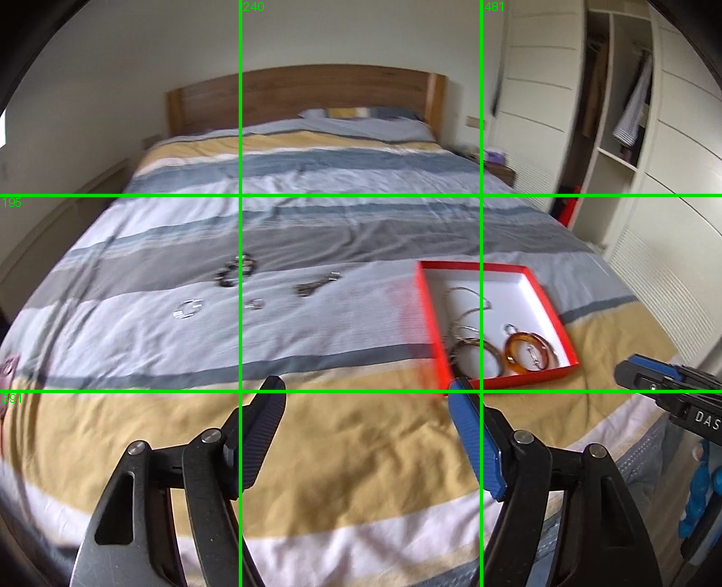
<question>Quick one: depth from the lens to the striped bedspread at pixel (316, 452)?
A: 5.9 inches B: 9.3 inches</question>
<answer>B</answer>
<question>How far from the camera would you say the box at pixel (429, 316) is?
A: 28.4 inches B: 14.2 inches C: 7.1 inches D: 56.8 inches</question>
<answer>B</answer>
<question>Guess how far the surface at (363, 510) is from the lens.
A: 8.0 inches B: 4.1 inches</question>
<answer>A</answer>
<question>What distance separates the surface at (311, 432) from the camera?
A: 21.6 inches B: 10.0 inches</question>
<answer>B</answer>
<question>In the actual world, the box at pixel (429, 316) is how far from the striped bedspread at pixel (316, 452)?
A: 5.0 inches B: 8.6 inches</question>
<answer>B</answer>
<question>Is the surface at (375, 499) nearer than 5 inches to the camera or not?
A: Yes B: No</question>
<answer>B</answer>
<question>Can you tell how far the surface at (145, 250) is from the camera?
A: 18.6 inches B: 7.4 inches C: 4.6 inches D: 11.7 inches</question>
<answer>A</answer>
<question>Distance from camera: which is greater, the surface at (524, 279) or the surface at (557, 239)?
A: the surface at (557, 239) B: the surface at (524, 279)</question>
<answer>A</answer>
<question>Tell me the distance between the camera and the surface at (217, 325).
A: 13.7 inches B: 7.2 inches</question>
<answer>A</answer>
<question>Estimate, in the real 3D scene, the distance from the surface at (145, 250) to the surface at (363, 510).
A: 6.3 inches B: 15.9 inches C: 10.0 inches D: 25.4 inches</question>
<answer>D</answer>
